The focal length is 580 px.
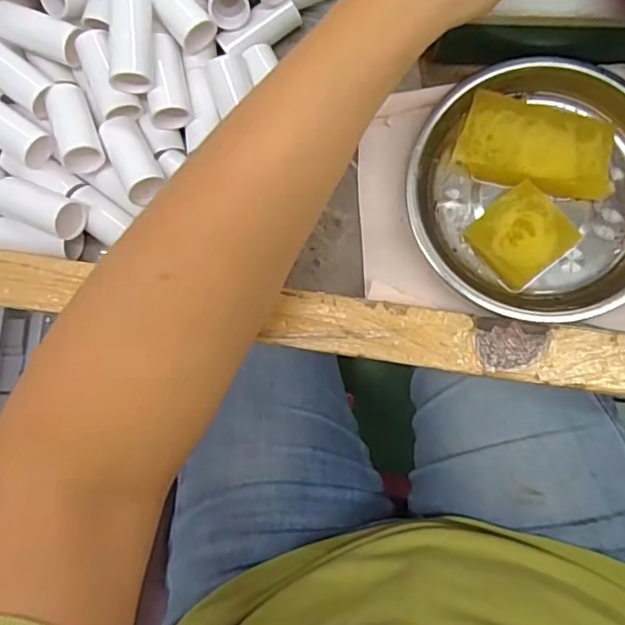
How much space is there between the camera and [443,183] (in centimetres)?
30.3

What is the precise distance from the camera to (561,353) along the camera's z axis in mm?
272

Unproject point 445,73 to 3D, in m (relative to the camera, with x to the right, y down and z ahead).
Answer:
(0.074, -0.132, 0.306)

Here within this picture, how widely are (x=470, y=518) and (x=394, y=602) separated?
3.89 inches

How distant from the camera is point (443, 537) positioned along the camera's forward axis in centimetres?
36.4

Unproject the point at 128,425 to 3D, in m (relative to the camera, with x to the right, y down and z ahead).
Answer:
(-0.066, 0.040, 0.213)

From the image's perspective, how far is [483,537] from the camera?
14.35 inches

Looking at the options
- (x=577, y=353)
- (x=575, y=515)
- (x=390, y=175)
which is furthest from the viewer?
(x=575, y=515)

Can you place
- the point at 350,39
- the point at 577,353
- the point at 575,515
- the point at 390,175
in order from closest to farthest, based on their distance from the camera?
1. the point at 350,39
2. the point at 577,353
3. the point at 390,175
4. the point at 575,515

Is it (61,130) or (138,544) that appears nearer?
(138,544)

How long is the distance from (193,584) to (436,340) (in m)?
0.267

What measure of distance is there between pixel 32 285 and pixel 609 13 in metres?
0.311

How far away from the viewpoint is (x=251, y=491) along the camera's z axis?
430 mm

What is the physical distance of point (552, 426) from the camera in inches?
15.20

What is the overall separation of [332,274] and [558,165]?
127 millimetres

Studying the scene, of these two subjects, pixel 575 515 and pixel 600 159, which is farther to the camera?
pixel 575 515

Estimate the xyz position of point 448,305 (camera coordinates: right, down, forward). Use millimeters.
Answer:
(70, -4, 292)

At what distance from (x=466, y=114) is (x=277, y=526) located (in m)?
0.299

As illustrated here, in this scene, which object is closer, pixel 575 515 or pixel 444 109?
pixel 444 109

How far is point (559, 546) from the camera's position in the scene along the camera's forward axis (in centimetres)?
36.3

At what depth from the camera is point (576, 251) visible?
0.959ft

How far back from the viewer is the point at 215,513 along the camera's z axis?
17.03 inches

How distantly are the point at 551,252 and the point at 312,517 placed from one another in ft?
0.837
